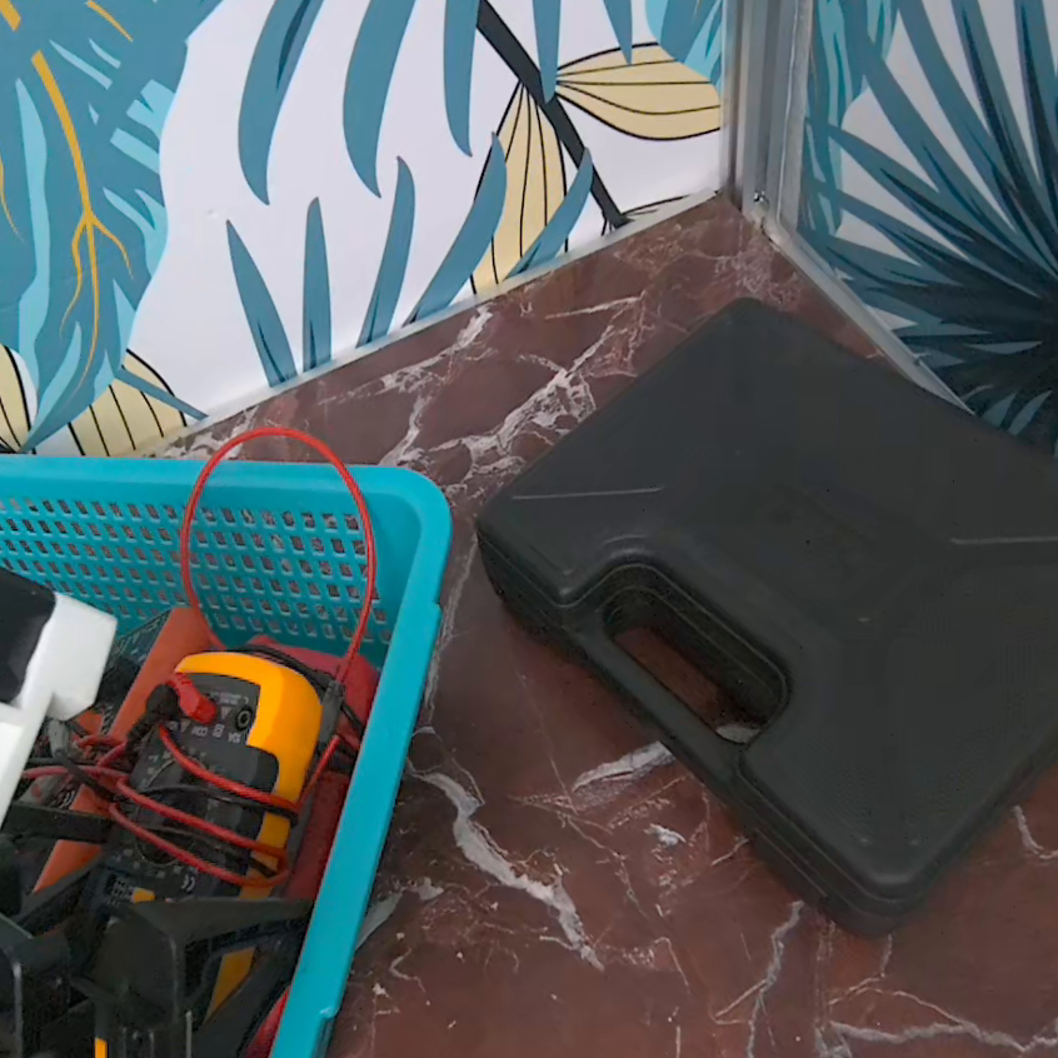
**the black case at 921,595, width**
The black case at 921,595: about 22.7 cm.

